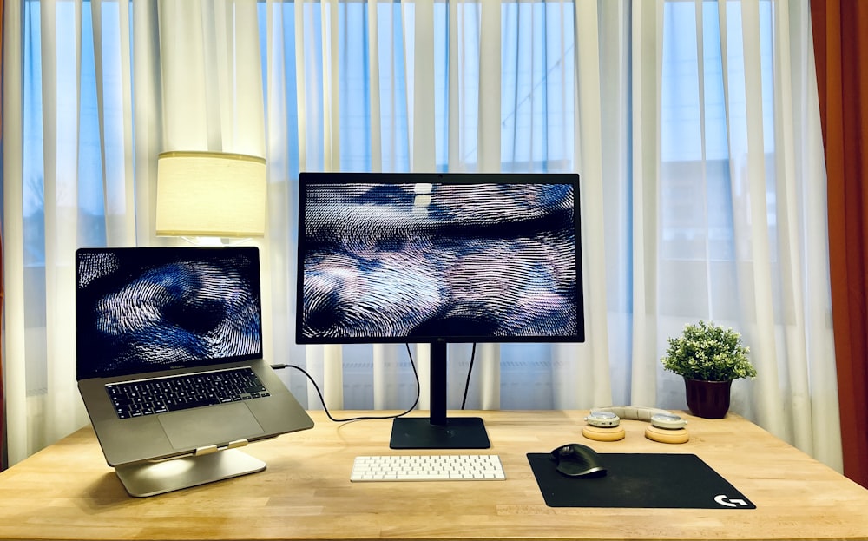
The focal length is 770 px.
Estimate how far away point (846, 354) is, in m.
1.772
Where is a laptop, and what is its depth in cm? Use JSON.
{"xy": [176, 352], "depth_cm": 151.3}
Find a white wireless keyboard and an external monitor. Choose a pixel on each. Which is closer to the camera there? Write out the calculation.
White wireless keyboard: at (426, 468), depth ≈ 138.7 cm
External monitor: at (439, 272), depth ≈ 157.5 cm
Compare the depths: 138.7 < 157.5
Closer: white wireless keyboard
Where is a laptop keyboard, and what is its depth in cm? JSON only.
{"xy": [184, 392], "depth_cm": 146.7}
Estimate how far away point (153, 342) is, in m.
1.491
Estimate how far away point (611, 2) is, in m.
1.860
